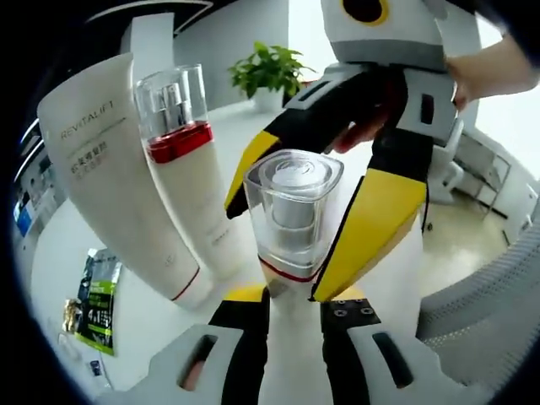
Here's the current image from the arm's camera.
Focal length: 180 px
The spot at pixel [322, 339] sits 4.3 in from the camera.
The spot at pixel [257, 126] sits 21.0 in from the camera.
The estimated depth of the spot at pixel [228, 266] from the camera is 5.6 in.
Between the spot at pixel [253, 266] and the spot at pixel [429, 219], the one more in the foreground is the spot at pixel [253, 266].
